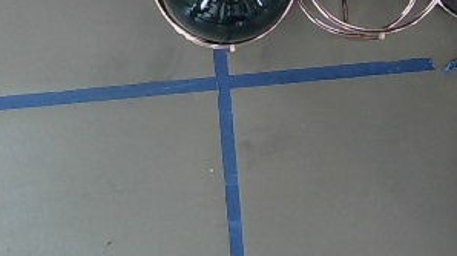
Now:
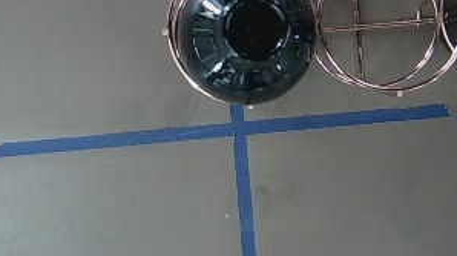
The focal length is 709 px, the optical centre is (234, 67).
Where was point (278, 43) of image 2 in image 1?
out of view
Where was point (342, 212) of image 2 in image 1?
[327, 166]
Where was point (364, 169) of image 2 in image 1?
[348, 123]
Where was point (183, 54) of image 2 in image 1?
out of view
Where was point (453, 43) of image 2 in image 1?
out of view
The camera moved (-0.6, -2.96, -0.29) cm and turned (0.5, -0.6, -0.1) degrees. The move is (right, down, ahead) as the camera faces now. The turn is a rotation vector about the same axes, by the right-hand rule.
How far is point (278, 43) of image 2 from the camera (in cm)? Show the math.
In image 1: out of view, so can't triangulate
Estimated depth ≈ 26.4 cm
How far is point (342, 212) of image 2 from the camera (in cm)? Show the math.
In image 1: (327, 166)
Lens distortion: small
Corrected for the turn = (327, 166) rotated by (-0.5, 0.6, 0.1) degrees = (335, 173)
Parallax in y = 173 - 212 = -39 px
Pixels from centre = 173 - 67 = 106 px
Depth = (focal length × move down - pixels from centre × move ahead) / parallax = (709 × (-2.96) - 106 × (-0.29)) / (-39) = (-2098.64 - (-30.74)) / (-39) = -2067.9 / (-39) = 53.0 cm
